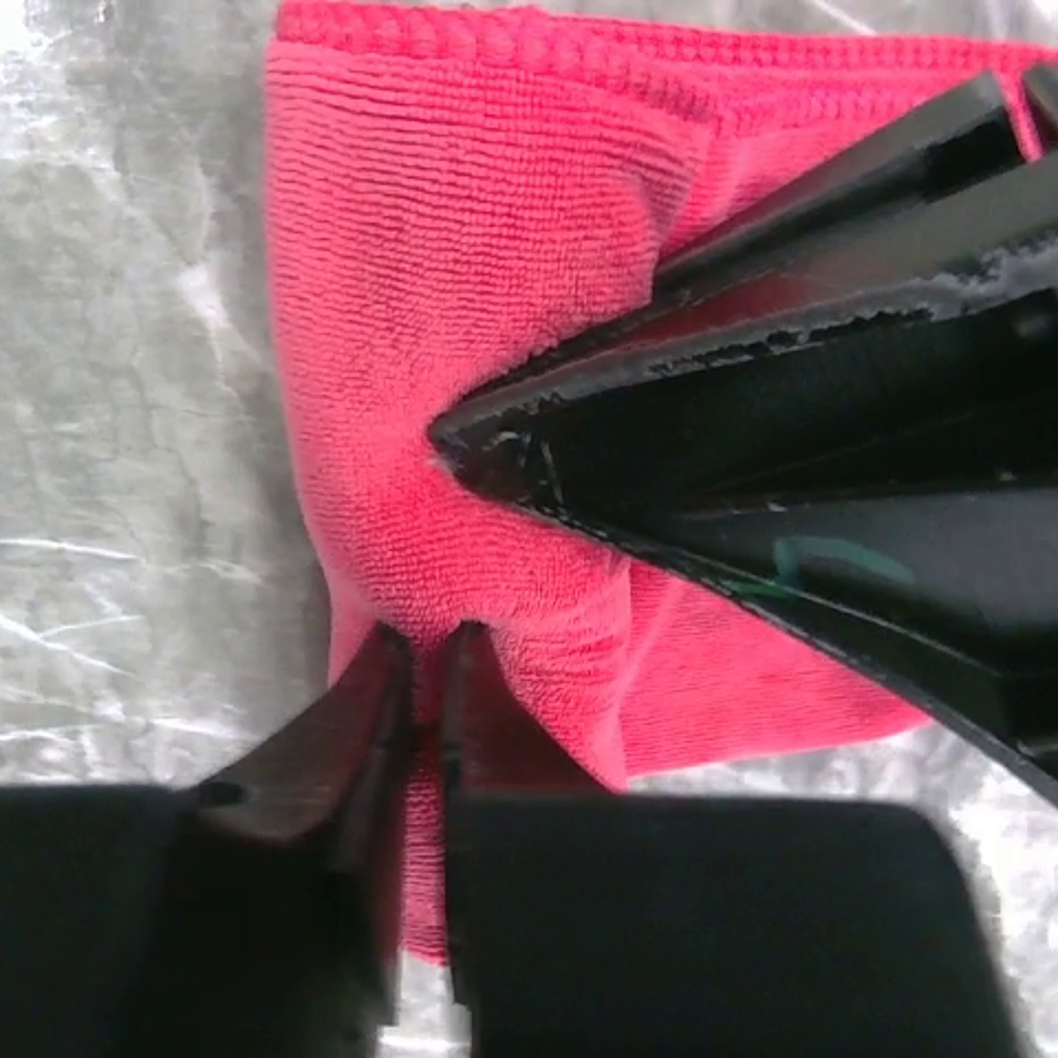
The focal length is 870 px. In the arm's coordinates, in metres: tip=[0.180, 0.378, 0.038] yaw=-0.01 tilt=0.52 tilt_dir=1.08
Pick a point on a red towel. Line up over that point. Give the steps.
Red towel: at (486, 175)
Going straight down, the gripper lands at: (432, 631)
Offset right in the image ≈ 0.007 m
Offset up in the image ≈ 0.073 m
Image right, in the arm's axes = (cos(yaw), sin(yaw)) = (cos(-0.01), sin(-0.01)) = (1.000, -0.010)
Image up, in the arm's axes = (-sin(yaw), cos(yaw)) = (0.010, 1.000)
Move = offset right × image right + offset up × image up = 0.007 × (1.000, -0.010) + 0.073 × (0.010, 1.000) = (0.008, 0.073) m
New position = tip + move = (0.180, 0.378) + (0.008, 0.073) = (0.188, 0.451) m
Length of the move = √(0.008² + 0.073²) = 0.073 m
Lined up to begin with (within 0.02 m)? 0.073 ≥ 0.02, so no
